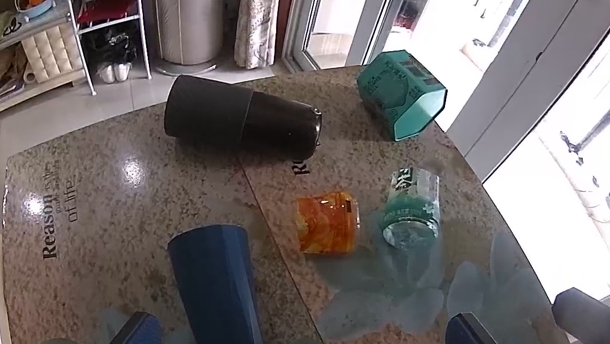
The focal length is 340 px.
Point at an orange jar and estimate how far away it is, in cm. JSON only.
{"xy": [326, 218], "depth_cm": 32.1}
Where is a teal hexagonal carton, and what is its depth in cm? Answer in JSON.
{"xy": [397, 88], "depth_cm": 41.1}
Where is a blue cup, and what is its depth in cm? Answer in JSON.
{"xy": [211, 256], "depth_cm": 27.2}
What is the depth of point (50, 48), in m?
1.125
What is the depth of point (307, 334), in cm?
32.5
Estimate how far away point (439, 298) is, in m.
0.370
